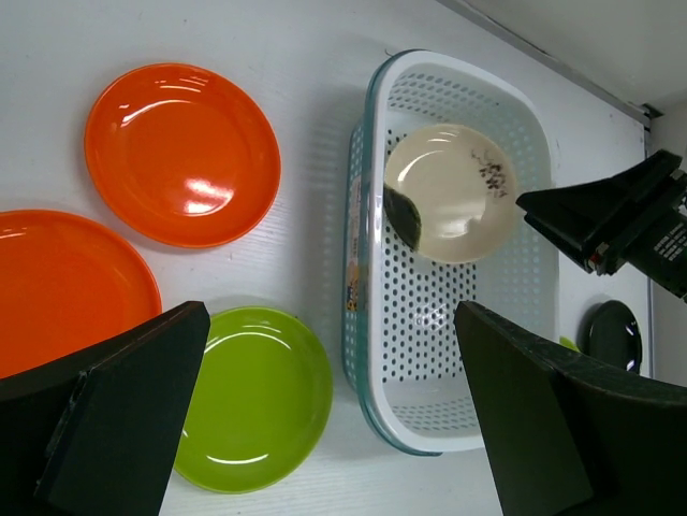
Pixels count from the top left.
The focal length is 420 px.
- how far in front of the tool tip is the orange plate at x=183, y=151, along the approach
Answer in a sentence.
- Ignoring sideways offset, the orange plate at x=183, y=151 is ahead of the fingertips along the tool axis by 20.8 centimetres.
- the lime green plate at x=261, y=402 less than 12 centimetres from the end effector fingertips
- No.
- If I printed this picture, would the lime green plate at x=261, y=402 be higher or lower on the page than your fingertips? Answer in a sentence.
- In the picture, the lime green plate at x=261, y=402 appears lower than the fingertips.
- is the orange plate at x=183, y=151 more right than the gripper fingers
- No.
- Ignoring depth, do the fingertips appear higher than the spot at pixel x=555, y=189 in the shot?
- No.
